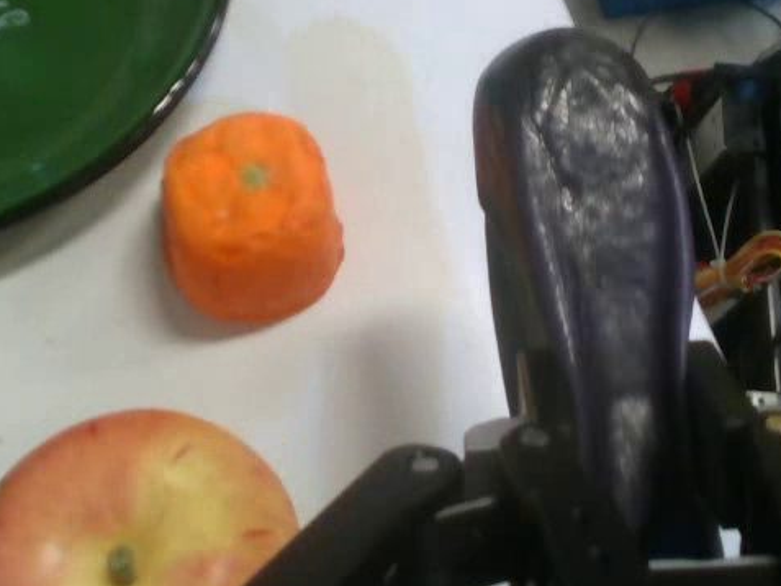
viewer distance to the small orange fruit	289 mm
the green plate vs the dark purple eggplant nearer	the dark purple eggplant
est. distance the small orange fruit at (251, 216) to the red-yellow apple at (125, 521)	93 mm
